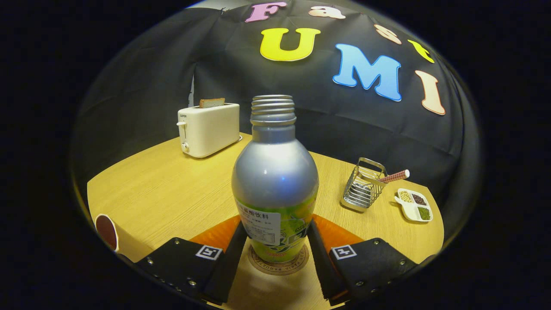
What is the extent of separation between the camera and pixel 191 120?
13.52 inches

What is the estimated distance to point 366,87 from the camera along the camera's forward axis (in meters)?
0.412

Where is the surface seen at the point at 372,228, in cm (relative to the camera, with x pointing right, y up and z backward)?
(19.4, -16.2, -21.2)

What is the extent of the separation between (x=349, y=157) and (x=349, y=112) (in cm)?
22.2

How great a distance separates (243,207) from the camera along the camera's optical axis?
8.8 cm

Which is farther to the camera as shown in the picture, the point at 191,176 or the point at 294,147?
the point at 191,176

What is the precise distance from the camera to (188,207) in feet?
0.771

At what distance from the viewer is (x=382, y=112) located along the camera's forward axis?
425mm

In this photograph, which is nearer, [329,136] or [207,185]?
[207,185]

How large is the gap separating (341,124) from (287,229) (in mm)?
550

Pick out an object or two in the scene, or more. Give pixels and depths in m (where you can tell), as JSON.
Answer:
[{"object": "round coaster", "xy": [279, 266]}, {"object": "table", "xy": [172, 189], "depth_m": 0.270}]

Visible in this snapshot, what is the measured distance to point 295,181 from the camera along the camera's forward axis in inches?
3.11

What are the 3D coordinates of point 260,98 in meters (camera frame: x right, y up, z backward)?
(-0.011, 0.043, -0.077)

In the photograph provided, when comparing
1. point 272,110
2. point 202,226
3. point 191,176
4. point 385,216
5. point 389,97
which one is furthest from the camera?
point 389,97

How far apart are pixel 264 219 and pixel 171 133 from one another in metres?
1.065

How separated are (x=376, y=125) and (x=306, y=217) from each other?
0.563 metres

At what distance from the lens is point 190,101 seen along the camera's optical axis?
0.816 meters

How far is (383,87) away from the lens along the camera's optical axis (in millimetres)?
377
